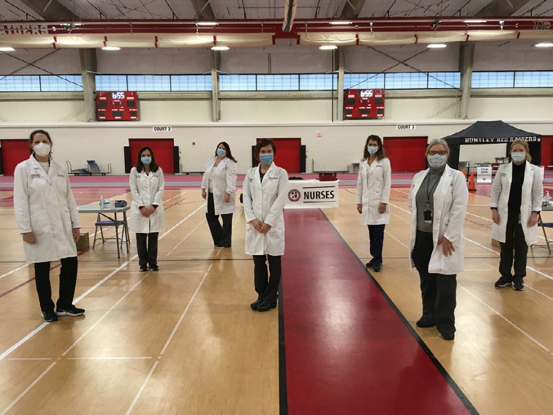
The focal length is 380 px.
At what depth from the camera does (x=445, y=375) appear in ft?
9.39

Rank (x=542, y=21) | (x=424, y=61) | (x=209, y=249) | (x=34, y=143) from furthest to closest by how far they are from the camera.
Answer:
1. (x=424, y=61)
2. (x=542, y=21)
3. (x=209, y=249)
4. (x=34, y=143)

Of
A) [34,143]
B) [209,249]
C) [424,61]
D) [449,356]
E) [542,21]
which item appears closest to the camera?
[449,356]

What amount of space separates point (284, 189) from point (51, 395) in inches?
102

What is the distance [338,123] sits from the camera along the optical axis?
2216 cm

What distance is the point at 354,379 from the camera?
2.84 meters

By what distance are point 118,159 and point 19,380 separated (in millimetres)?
21389

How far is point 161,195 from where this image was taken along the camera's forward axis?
18.0 ft

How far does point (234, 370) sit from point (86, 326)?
5.75ft

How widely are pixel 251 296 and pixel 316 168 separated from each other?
61.9ft

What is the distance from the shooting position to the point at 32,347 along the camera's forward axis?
3.37 meters

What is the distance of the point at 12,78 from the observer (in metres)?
21.8

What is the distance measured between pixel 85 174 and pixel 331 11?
1635cm

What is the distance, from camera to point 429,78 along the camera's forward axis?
72.8 feet

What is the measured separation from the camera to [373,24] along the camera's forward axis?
1709 centimetres

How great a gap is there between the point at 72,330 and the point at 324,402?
2.58m

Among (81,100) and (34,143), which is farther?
(81,100)

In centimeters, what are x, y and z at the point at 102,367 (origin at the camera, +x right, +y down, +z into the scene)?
(-138, 128, 303)

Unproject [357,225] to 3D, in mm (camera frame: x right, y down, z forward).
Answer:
(1868, 412, 8789)

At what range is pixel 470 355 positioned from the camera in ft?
10.4

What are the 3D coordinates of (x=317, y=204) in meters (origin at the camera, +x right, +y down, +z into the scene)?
(1.24, -0.09, 11.37)

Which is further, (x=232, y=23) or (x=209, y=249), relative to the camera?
(x=232, y=23)

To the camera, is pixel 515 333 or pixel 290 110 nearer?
pixel 515 333
